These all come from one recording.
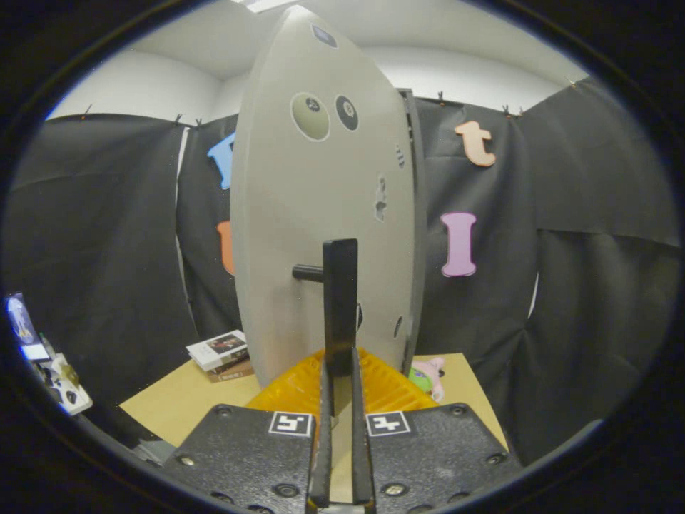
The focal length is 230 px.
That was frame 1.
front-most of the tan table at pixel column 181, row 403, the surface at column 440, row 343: The tan table at pixel column 181, row 403
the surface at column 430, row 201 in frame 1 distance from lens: 92.4 centimetres
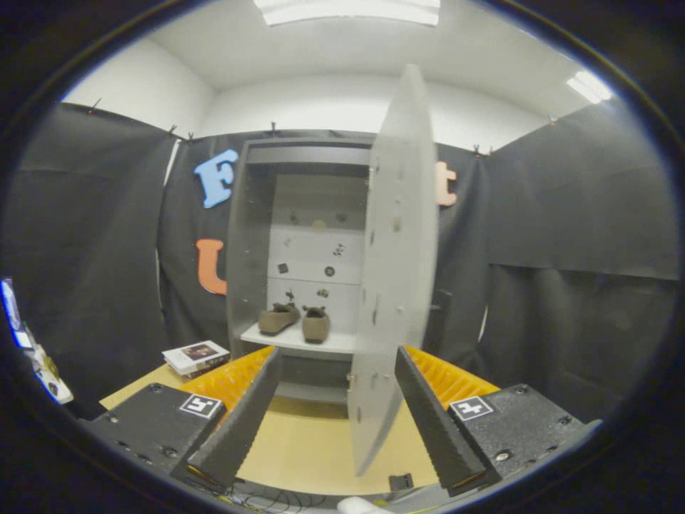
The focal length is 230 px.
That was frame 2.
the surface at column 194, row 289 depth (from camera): 103.6 centimetres
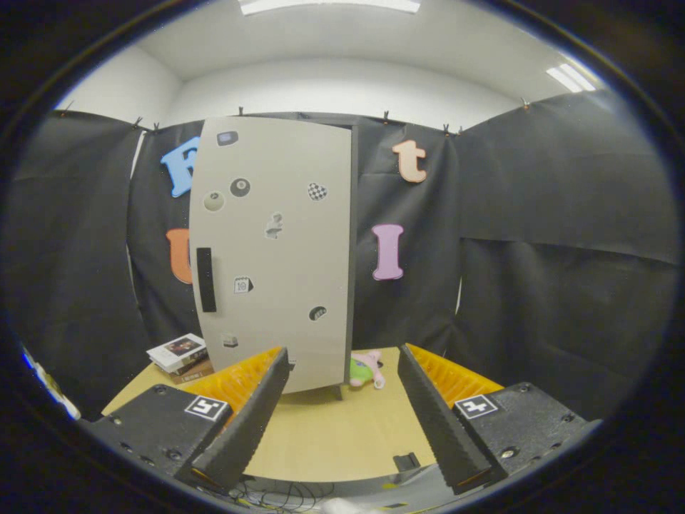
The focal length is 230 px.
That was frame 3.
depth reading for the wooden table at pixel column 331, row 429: 50.8 centimetres
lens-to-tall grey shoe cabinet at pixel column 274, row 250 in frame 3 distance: 49.1 centimetres
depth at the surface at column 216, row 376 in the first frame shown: 65.1 centimetres
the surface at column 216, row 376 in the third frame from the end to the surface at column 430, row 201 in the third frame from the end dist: 118.9 centimetres
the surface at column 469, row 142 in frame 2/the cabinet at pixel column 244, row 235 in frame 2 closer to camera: The cabinet at pixel column 244, row 235 in frame 2
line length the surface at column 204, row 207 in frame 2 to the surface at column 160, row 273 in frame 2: 51.2 centimetres
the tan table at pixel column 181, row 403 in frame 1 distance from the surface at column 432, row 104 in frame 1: 184.6 centimetres
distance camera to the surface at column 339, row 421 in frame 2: 59.8 centimetres
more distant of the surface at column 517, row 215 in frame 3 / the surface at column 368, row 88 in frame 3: The surface at column 368, row 88 in frame 3
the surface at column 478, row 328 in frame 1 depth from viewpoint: 93.0 centimetres
